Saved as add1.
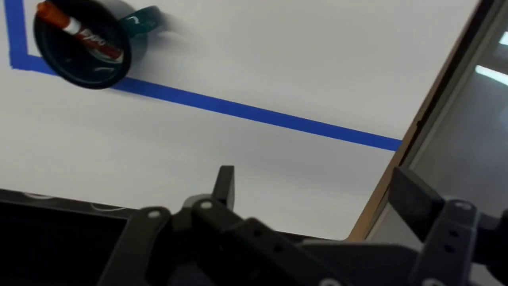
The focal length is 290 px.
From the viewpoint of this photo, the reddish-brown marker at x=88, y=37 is 13.3 inches away.
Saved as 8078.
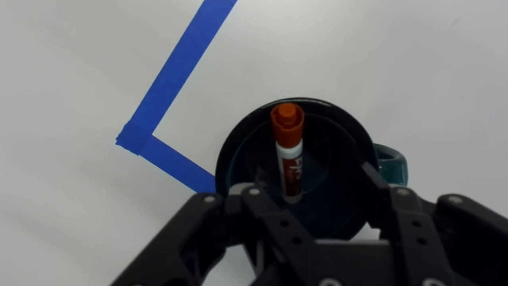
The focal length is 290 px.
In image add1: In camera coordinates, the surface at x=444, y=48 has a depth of 17.5 inches.
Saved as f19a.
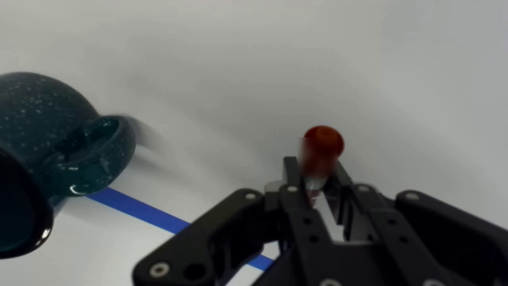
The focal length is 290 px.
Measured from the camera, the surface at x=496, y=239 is 3.7 inches away.
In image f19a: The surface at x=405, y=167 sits 11.2 inches from the camera.
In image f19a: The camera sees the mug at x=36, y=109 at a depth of 7.4 inches.
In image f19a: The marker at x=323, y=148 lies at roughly 5.3 inches from the camera.
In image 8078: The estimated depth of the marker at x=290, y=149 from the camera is 6.9 inches.
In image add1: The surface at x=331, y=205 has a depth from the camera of 23.2 inches.
